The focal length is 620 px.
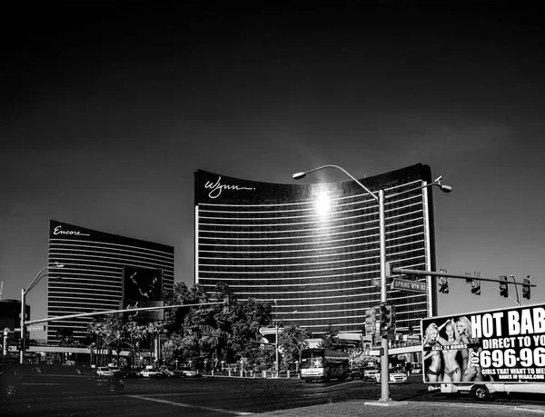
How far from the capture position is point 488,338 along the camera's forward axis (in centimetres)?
2723

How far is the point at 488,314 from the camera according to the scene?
27344 millimetres

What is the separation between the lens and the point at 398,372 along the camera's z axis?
53562mm

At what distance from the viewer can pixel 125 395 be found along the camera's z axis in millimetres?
33969

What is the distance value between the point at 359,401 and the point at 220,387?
21613 millimetres

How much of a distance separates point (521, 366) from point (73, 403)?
19.3m

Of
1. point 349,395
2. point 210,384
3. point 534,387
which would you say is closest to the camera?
point 534,387

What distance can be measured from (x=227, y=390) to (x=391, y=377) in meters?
17.9

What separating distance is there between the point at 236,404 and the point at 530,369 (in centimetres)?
1277

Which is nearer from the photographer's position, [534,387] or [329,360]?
[534,387]

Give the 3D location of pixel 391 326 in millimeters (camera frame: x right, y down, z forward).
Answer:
(5219, 5159, 27078)

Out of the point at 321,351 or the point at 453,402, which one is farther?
the point at 321,351

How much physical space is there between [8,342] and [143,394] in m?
25.8

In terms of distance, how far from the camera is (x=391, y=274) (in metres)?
28.5

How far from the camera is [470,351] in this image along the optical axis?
28.1 metres

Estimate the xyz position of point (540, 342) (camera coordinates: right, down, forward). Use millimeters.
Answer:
(10753, 5349, 24828)

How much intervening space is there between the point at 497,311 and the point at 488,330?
100cm

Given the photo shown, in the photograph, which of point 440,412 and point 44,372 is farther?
point 44,372

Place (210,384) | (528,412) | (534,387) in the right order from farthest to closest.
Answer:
(210,384) > (534,387) > (528,412)

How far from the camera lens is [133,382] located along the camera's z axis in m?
55.3

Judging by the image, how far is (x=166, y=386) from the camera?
47.9 m

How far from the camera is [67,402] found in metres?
28.3

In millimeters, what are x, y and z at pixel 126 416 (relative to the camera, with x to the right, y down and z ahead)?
(-5296, 7557, 22516)
